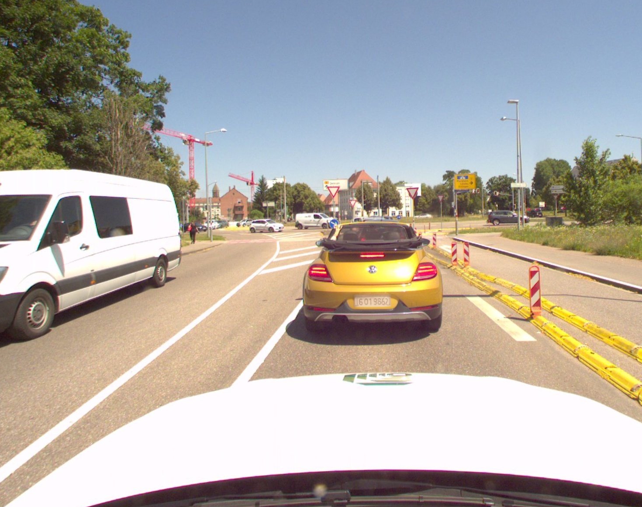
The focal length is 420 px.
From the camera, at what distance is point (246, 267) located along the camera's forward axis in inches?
560

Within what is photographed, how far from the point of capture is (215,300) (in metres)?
8.47

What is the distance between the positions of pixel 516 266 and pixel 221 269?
30.1 ft

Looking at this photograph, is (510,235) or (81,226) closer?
(81,226)

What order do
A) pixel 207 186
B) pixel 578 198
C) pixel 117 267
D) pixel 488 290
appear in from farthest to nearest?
pixel 207 186
pixel 578 198
pixel 117 267
pixel 488 290

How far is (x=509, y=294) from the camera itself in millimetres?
7683

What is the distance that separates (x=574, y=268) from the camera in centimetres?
1013

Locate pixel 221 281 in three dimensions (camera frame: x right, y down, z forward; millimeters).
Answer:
(-2457, 650, 11360)

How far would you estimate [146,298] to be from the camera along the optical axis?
31.2ft

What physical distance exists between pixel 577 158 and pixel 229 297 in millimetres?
26607

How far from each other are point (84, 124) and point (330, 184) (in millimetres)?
14910

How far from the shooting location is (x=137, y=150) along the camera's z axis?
2436 centimetres

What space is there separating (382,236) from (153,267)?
6.24 m

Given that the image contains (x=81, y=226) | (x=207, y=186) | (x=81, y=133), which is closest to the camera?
(x=81, y=226)

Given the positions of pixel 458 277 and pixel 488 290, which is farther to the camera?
pixel 458 277

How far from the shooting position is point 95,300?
8.43 metres

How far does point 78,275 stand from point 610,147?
29.3 meters

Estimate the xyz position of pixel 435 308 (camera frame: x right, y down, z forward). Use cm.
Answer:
(140, 65, 507)

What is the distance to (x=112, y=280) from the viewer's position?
338 inches

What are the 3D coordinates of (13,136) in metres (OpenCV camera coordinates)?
(-11.57, -4.49, 17.38)

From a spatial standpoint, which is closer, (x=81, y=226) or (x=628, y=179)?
(x=81, y=226)

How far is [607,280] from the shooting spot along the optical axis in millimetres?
8495

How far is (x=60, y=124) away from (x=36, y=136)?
3030mm
